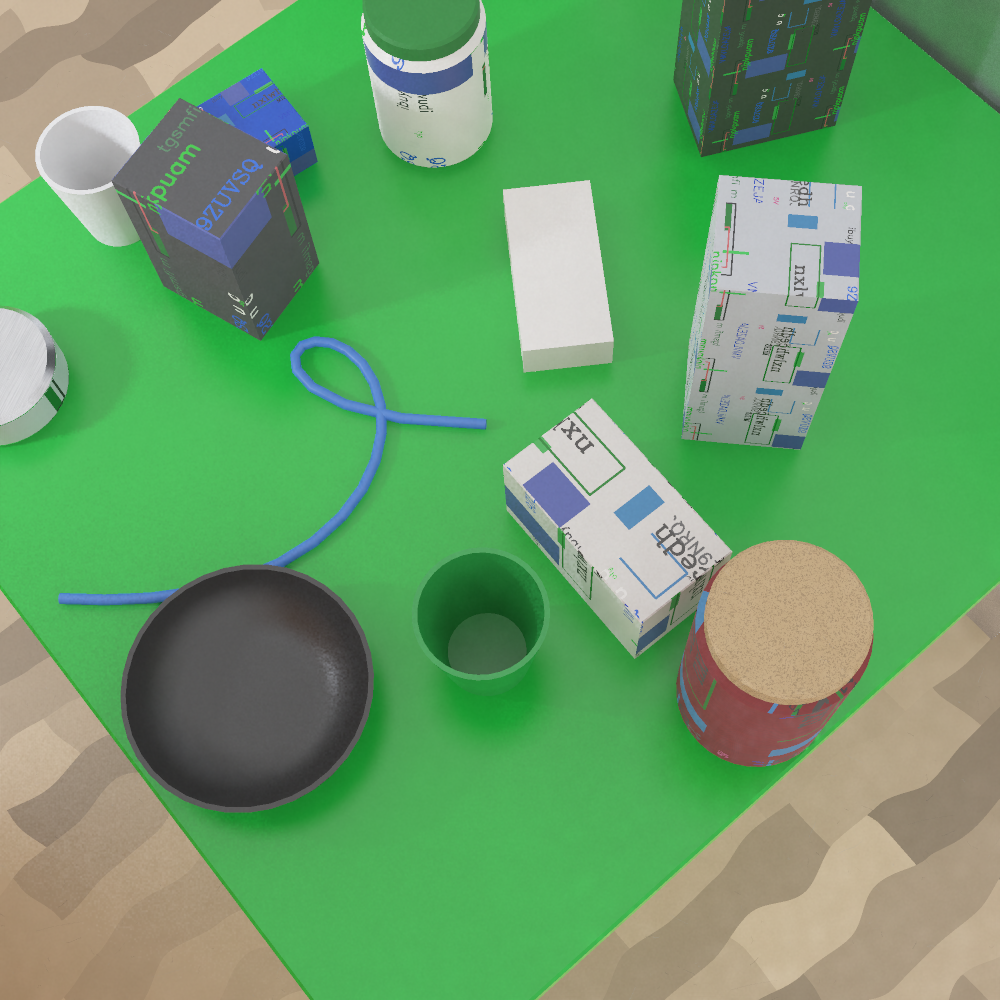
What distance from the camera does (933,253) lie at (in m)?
0.951

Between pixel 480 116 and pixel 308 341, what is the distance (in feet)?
0.609

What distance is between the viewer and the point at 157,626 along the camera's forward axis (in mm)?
846

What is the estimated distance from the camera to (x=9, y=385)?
2.957ft

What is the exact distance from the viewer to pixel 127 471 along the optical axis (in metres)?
0.916

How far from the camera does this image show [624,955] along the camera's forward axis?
144.2cm

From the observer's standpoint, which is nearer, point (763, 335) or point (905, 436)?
point (763, 335)

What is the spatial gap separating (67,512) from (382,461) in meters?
0.196

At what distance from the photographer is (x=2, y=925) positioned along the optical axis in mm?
1474

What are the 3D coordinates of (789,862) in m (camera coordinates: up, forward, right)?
(-0.362, 1.468, 0.289)

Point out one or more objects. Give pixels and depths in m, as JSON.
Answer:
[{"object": "box", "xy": [613, 526], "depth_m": 0.813}, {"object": "cup", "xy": [87, 164], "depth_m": 0.959}]

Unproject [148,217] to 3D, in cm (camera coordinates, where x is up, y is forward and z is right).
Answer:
(16.6, 86.6, -20.7)

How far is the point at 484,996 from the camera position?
79.5 cm

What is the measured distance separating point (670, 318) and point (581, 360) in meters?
0.067

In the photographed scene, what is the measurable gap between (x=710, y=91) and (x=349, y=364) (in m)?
0.284

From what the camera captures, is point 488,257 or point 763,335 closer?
point 763,335

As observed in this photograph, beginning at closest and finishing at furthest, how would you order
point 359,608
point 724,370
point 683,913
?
point 724,370, point 359,608, point 683,913

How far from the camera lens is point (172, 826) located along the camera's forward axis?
59.21 inches
